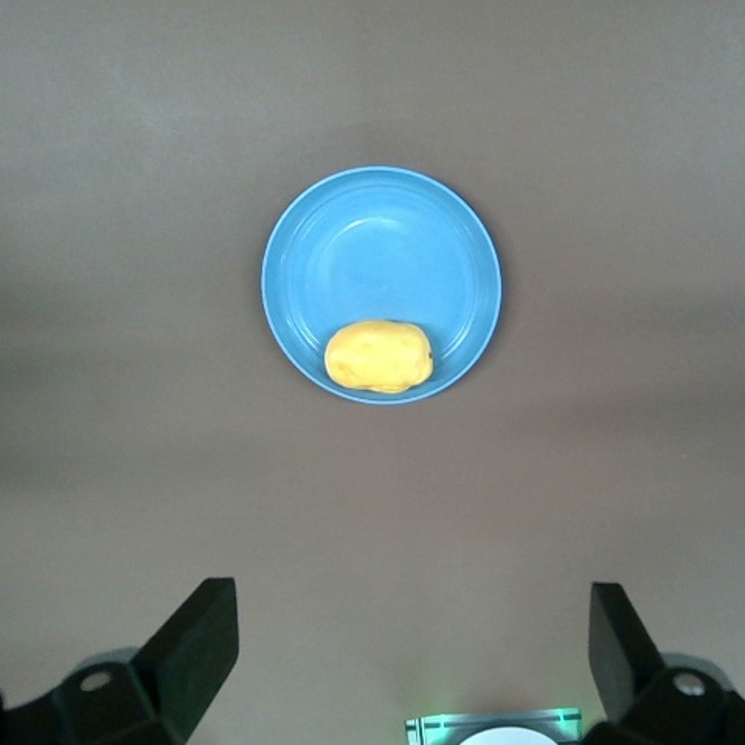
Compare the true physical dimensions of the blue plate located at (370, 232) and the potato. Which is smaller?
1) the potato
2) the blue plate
1

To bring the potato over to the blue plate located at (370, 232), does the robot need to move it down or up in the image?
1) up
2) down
1

